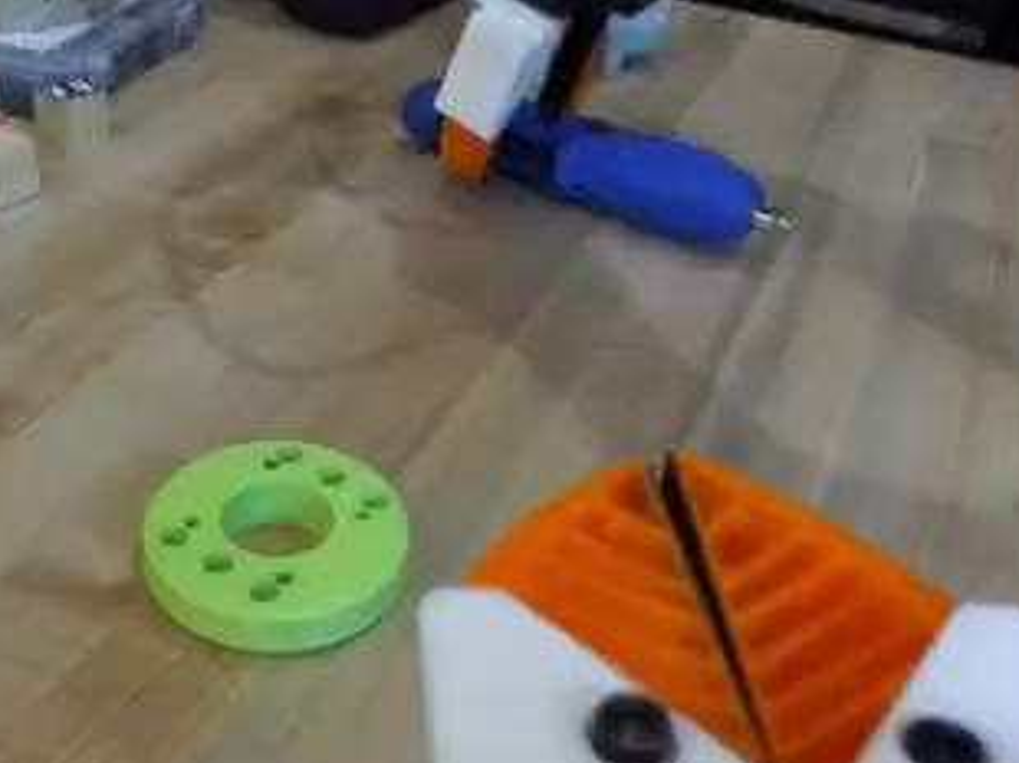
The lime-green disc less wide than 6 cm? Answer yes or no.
No.
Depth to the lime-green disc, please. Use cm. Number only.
41.5
